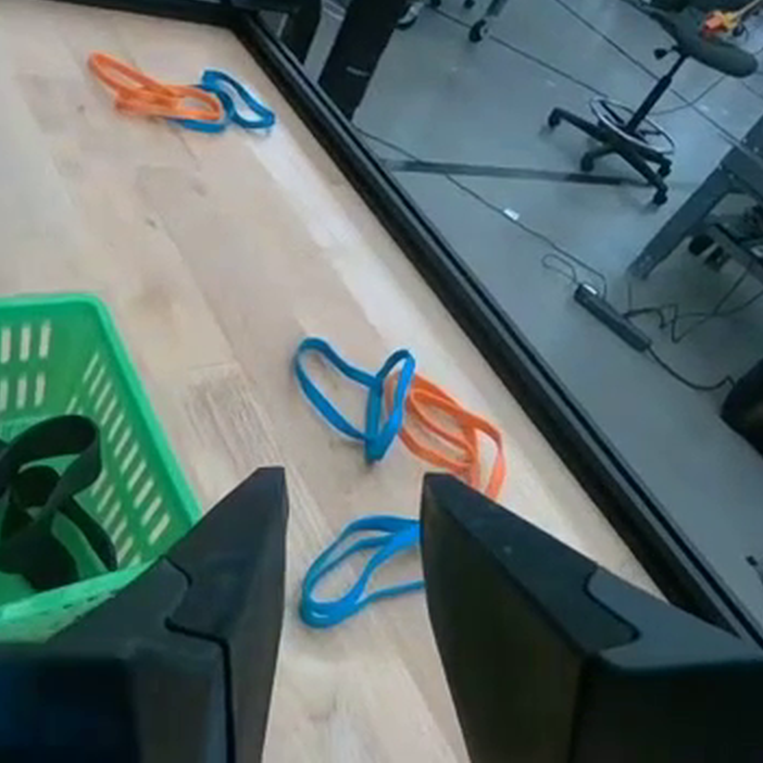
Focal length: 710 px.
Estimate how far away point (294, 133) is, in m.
0.522
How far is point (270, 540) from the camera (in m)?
0.081
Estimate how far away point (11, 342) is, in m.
0.251
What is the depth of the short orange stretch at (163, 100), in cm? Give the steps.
Actual span ≈ 8.6 cm
Edges: (97, 76), (219, 121)
Apparent span = sqrt((219 - 97)^2 + (121 - 76)^2) = 130 px
Distance = focal length * actual span / apparent span = 710 * 8.6 / 130 = 47.0 cm
